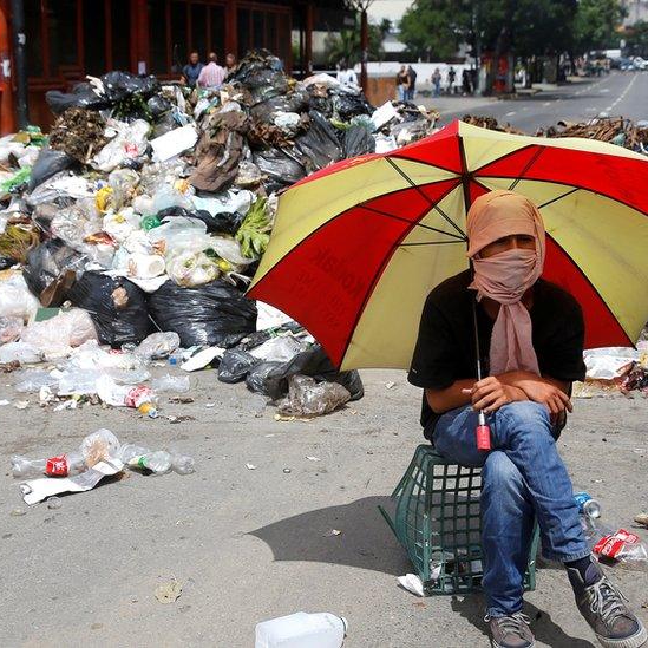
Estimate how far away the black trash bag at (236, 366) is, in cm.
583.2
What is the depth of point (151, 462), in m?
4.38
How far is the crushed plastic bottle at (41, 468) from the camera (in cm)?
434.2
